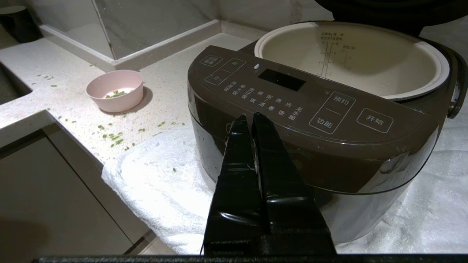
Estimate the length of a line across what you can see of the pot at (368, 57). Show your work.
True size ≈ 22.8 cm
Edge pixels: (278, 28), (443, 82)
Size in pixels = √((443 − 278)² + (82 − 28)²) = 174 px
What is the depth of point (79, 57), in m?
0.704
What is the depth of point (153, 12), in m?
0.619
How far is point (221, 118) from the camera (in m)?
0.206
